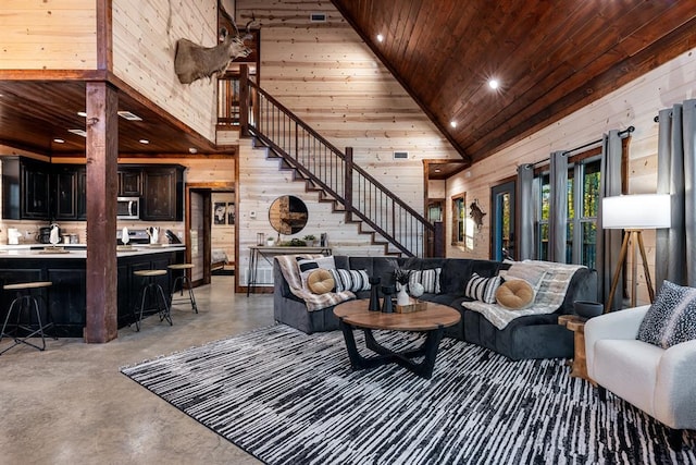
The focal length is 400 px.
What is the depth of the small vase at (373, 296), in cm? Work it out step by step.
Endpoints: (374, 277), (374, 311)
True span ≈ 30.4 cm
Apparent span = 311 − 277 = 34 px
Distance from the camera = focal length × true span / apparent span = 400 × 30.4 / 34 = 357.6 cm
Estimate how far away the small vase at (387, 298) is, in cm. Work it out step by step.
Endpoints: (387, 286), (387, 313)
True span ≈ 23.1 cm
Apparent span = 313 − 286 = 27 px
Distance from the camera = focal length × true span / apparent span = 400 × 23.1 / 27 = 342.2 cm
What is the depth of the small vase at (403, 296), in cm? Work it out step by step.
Endpoints: (403, 285), (403, 306)
True span ≈ 18.5 cm
Apparent span = 306 − 285 = 21 px
Distance from the camera = focal length × true span / apparent span = 400 × 18.5 / 21 = 352.4 cm
